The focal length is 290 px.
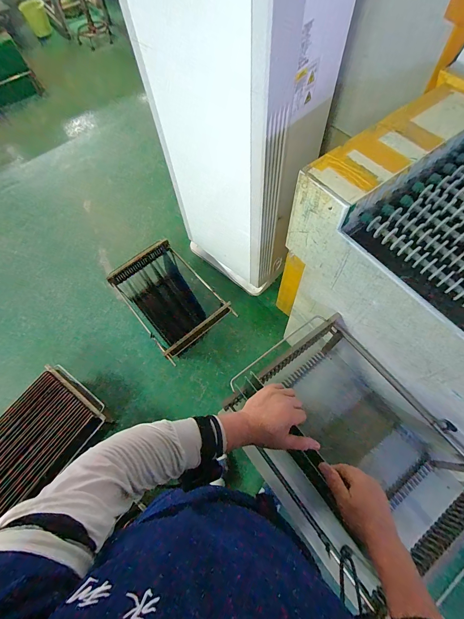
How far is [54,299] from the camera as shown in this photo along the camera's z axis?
188.4 cm

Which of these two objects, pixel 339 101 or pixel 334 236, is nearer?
pixel 334 236

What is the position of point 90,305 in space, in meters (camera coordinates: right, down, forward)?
(-0.914, -0.027, 1.844)

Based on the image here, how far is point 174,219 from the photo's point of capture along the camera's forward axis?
6.621 feet

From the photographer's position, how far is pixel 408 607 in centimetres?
36.2

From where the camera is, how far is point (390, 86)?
36.87 inches

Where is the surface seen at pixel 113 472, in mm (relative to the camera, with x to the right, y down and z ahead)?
(-144, 200, 349)

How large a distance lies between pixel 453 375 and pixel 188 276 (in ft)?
4.740

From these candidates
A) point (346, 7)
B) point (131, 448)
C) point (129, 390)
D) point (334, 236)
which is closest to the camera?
point (131, 448)

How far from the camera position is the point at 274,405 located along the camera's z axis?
0.519 m

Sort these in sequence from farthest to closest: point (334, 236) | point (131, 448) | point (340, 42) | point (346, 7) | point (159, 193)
point (159, 193) → point (340, 42) → point (346, 7) → point (334, 236) → point (131, 448)

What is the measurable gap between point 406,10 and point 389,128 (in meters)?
0.438

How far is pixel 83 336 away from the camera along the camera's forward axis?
1.775 m

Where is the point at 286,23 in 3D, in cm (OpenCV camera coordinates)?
(12.0, -63.1, 63.2)

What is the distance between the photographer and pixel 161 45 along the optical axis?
0.911 m

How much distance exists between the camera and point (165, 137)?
118.7cm

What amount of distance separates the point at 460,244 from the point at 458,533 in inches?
25.25

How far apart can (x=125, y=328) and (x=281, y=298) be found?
966 mm

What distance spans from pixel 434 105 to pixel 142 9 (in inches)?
33.50

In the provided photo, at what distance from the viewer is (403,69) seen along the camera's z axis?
0.883 metres

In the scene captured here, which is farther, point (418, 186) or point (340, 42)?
point (340, 42)

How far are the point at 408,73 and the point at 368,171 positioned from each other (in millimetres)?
564

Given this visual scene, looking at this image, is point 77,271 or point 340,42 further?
point 77,271
